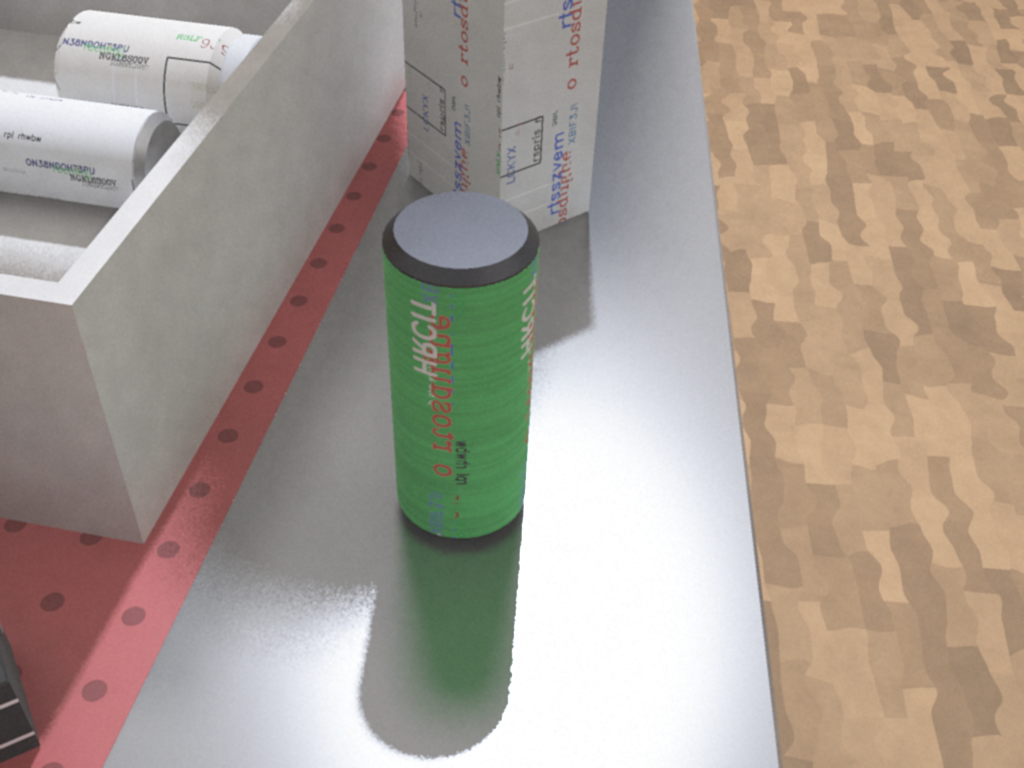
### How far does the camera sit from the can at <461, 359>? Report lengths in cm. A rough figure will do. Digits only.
38

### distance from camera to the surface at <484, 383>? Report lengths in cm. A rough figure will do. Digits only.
39

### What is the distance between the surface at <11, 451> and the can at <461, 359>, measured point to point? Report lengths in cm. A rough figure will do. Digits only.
18

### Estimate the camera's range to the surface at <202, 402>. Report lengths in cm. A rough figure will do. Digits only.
48

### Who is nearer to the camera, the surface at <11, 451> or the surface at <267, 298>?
surface at <11, 451>

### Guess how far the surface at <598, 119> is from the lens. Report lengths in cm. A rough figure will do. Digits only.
70

